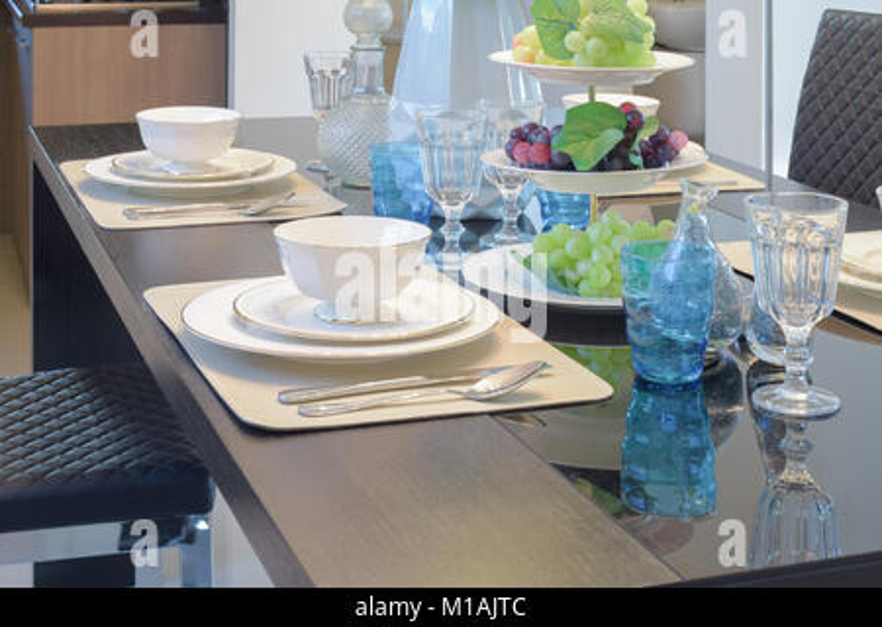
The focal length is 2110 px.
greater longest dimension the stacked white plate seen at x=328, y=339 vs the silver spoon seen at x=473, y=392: the stacked white plate
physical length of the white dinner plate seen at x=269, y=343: 0.3 metres
